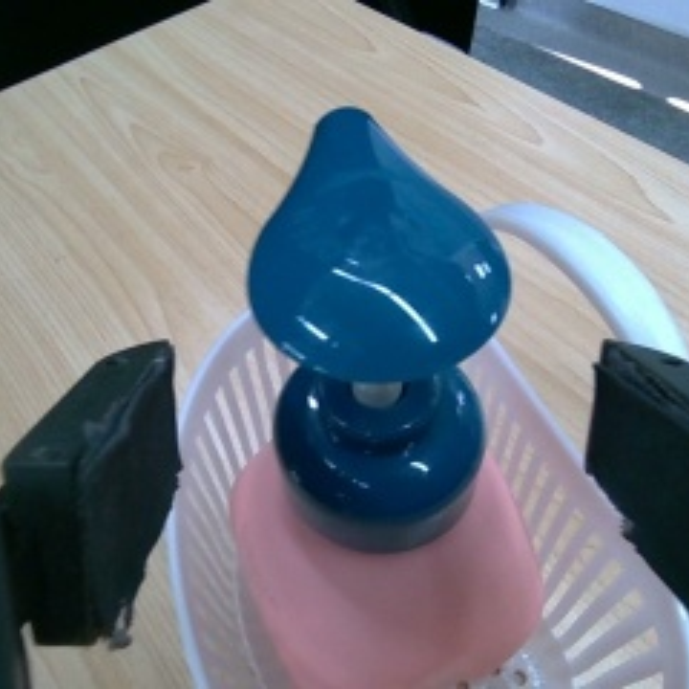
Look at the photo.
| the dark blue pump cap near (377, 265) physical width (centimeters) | 3 |
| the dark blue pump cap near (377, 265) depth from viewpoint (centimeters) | 7 |
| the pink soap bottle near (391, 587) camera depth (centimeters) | 12 |
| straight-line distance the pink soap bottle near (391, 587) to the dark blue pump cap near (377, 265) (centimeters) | 8 |
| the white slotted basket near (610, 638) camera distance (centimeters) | 15 |
